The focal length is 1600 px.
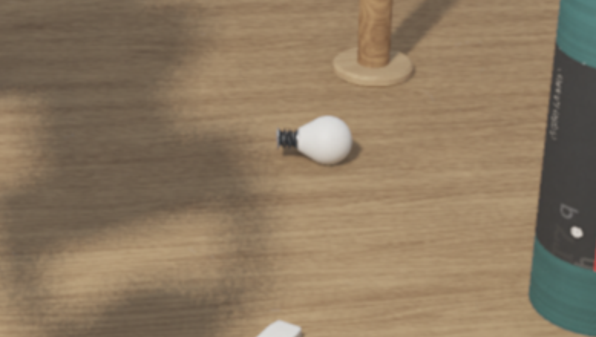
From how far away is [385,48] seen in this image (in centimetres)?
110.2

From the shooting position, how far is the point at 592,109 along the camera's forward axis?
2.534 ft

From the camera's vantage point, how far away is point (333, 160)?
38.68 inches

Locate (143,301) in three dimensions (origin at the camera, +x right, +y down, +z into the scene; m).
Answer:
(-0.082, 0.070, 0.850)

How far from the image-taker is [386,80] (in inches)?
43.05

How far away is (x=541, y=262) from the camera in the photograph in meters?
0.833

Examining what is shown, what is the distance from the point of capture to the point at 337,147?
97.7 centimetres

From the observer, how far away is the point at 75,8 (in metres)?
1.210

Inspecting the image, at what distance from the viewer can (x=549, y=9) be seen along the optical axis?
123.2cm

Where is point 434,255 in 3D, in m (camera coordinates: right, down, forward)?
(0.077, 0.049, 0.898)

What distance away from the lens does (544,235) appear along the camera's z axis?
32.48 inches
